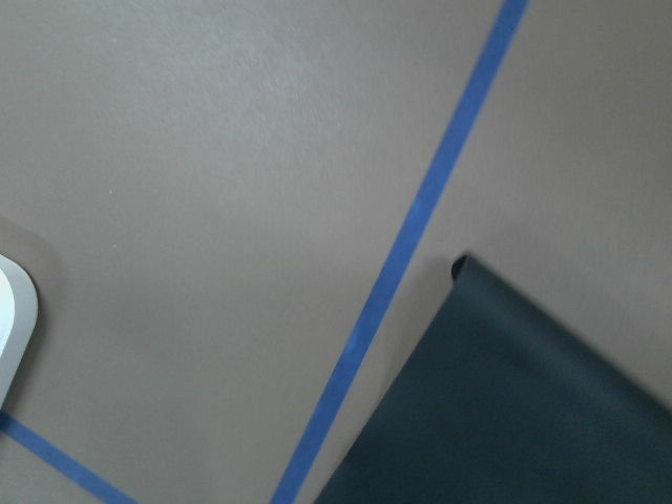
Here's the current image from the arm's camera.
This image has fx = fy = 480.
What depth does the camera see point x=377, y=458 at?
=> Around 8.6 inches.
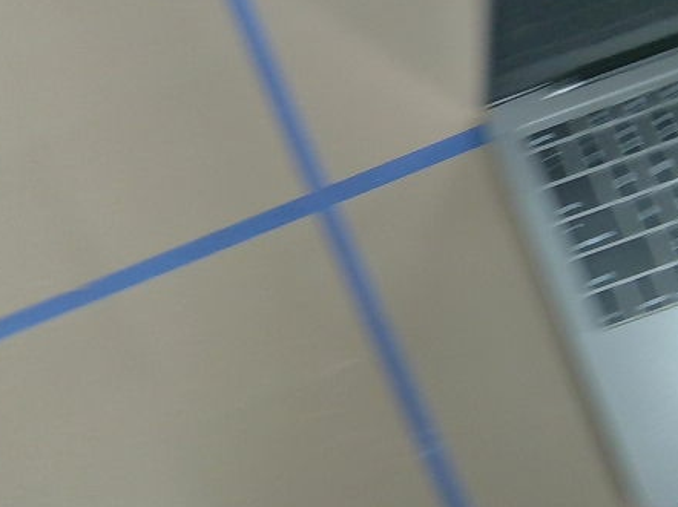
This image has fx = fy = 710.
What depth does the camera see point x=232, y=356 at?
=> Around 14.0 inches.
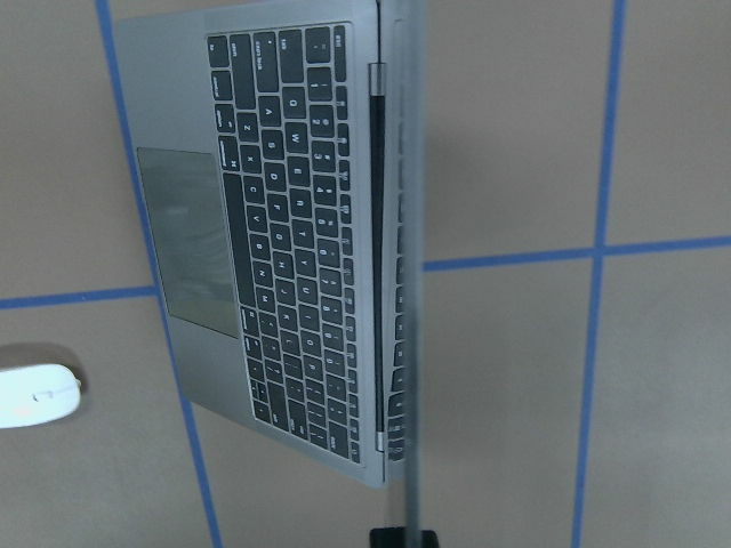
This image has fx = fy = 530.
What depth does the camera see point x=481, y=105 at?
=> Around 17.9 inches.
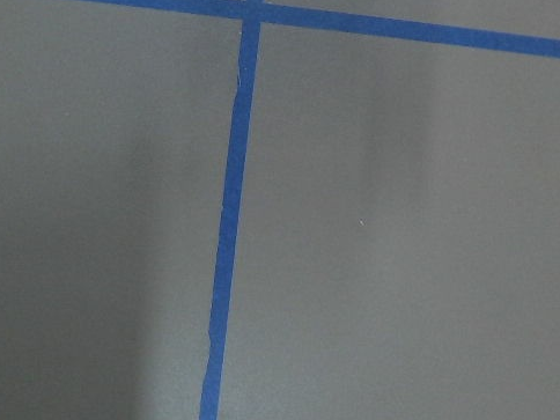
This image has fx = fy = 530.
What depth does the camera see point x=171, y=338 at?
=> Around 11.7 inches.
